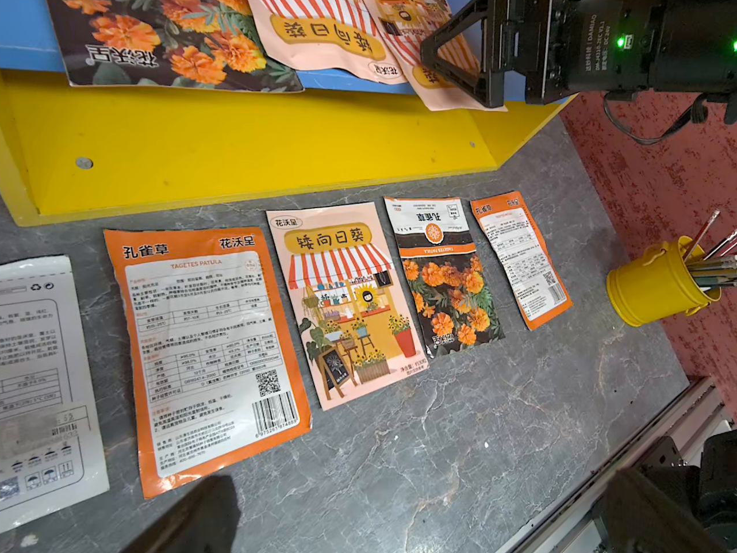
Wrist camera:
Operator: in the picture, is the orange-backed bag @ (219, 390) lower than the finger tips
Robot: no
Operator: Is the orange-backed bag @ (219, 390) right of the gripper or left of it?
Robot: left
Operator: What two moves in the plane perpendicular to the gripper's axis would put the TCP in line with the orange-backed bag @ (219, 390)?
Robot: 145 millimetres left / 110 millimetres down
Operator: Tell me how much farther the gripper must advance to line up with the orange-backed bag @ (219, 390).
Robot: about 151 millimetres
